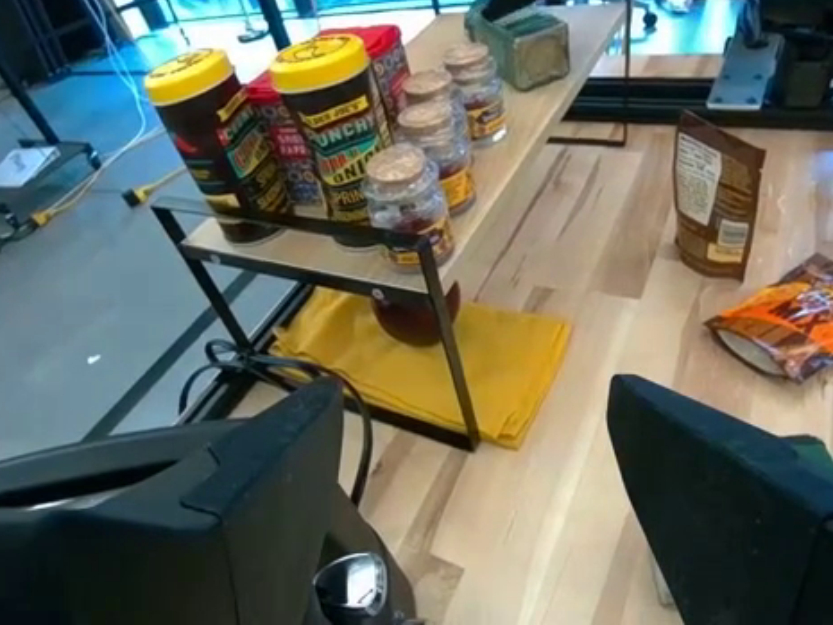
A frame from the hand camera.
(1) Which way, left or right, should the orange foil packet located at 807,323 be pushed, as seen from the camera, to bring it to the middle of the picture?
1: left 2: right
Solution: 1
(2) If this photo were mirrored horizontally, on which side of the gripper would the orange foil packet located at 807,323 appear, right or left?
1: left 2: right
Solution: 1
